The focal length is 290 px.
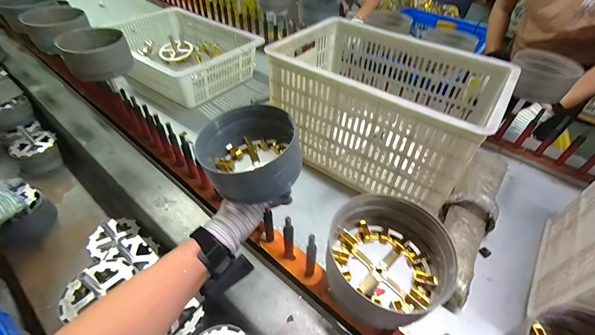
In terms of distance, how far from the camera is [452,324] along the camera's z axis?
49.0 cm

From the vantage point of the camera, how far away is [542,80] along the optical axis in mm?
661

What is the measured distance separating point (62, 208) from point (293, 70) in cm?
80.5

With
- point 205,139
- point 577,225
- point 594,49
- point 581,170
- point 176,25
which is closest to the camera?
point 205,139

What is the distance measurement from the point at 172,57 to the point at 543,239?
1.32 m

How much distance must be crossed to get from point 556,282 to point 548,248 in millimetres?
120

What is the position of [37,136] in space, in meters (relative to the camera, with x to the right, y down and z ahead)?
(-0.902, -0.108, 1.025)

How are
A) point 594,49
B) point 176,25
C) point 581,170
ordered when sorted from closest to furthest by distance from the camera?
1. point 581,170
2. point 594,49
3. point 176,25

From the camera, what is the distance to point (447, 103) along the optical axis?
727 millimetres

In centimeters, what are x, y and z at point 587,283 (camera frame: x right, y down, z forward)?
(41.4, 16.6, 39.6)

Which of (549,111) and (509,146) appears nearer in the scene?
(509,146)

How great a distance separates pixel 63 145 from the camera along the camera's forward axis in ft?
3.31

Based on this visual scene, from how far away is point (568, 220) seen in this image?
55.6 cm

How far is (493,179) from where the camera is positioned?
66.7 cm

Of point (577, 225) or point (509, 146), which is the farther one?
point (509, 146)

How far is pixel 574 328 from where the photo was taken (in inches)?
11.49

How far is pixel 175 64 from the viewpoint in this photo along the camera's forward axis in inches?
44.80

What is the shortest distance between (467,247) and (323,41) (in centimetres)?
61.0

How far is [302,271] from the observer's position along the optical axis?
1.690ft

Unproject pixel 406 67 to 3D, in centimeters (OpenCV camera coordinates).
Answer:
(28.5, -26.2, 74.2)

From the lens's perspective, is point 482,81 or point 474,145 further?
point 482,81

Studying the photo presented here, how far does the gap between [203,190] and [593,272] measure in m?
0.70

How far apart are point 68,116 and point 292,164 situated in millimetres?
856
